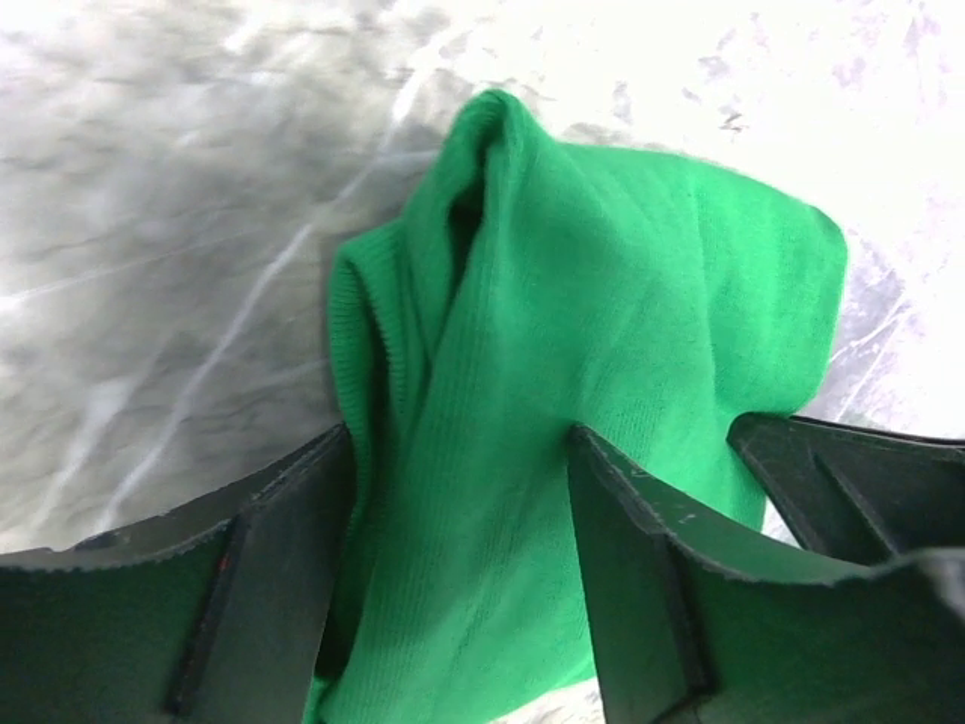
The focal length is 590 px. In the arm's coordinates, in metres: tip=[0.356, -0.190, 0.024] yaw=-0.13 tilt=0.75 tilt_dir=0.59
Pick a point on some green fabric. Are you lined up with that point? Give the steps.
Green fabric: pixel (644, 297)
Where the gripper would land, going straight down: (456, 436)
Gap right in the picture: about 0.046 m
Gap up in the picture: about 0.032 m
Picture right, in the arm's axes = (cos(yaw), sin(yaw)) = (cos(-0.13), sin(-0.13)) = (0.992, -0.130)
Picture up, in the arm's axes = (-sin(yaw), cos(yaw)) = (0.130, 0.992)
Move = gap right * picture right + gap up * picture up = 0.046 * (0.992, -0.130) + 0.032 * (0.130, 0.992) = (0.050, 0.026) m
New position = tip + move = (0.356, -0.190) + (0.050, 0.026) = (0.406, -0.164) m
Distance to move = sqrt(0.050^2 + 0.026^2) = 0.056 m
Lined up (within 0.02 m)? 0.056 >= 0.02, so no
